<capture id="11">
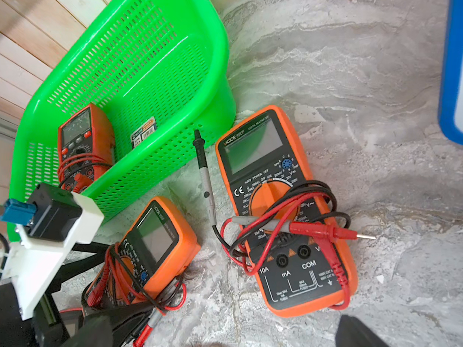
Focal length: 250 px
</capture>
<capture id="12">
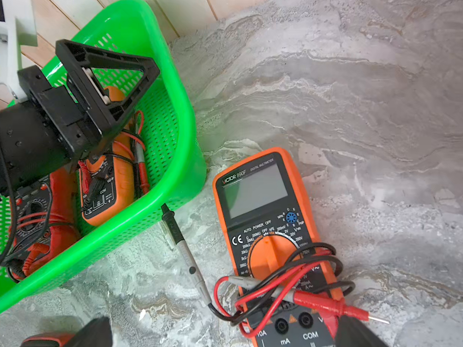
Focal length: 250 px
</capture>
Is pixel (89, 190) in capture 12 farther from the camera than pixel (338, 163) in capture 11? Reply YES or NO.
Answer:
YES
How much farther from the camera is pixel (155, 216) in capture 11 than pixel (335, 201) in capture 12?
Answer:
4.3 centimetres
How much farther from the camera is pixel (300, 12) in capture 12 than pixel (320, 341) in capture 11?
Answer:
11.4 centimetres
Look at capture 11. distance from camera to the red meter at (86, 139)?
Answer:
37.7 centimetres
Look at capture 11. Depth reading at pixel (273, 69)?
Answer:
32.0 centimetres
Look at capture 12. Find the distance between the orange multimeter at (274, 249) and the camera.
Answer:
20.2 centimetres
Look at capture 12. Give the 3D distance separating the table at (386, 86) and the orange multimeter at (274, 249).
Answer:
18.6 centimetres
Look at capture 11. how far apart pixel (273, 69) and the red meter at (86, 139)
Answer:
28.6 centimetres
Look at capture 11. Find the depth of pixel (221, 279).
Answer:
26.8 centimetres
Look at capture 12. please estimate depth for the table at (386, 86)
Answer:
25.2 centimetres
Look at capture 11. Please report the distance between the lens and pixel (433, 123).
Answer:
22.0 centimetres
